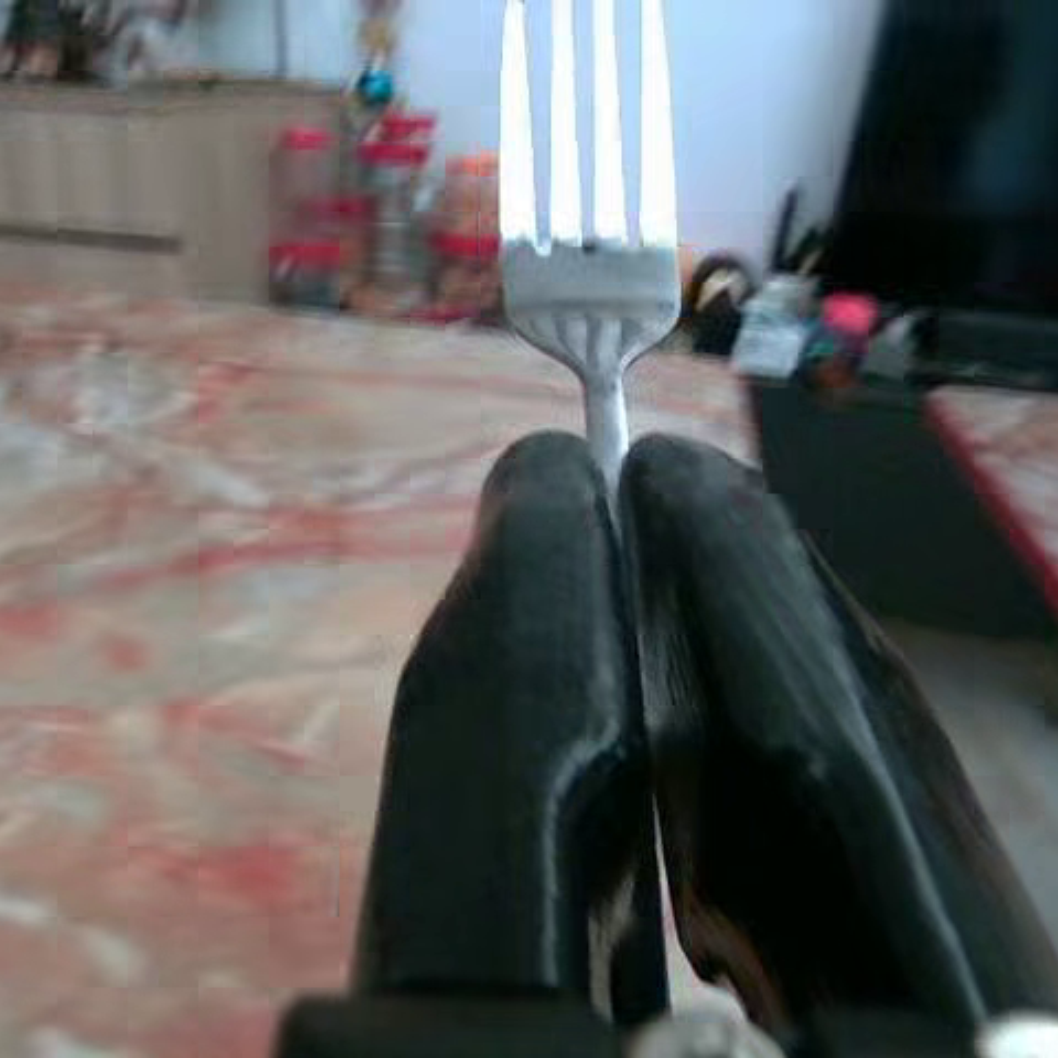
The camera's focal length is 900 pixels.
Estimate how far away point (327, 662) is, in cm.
34.1
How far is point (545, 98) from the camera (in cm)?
12.3
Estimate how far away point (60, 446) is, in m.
0.519
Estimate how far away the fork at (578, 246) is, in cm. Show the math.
Real span ≈ 2.3 cm
Opposite edges: (503, 250), (674, 243)
Span in pixels = √((674 − 503)² + (250 − 243)²) = 171 px
Depth = focal length × real span / span in pixels = 900 × 2.3 / 171 = 12.1 cm
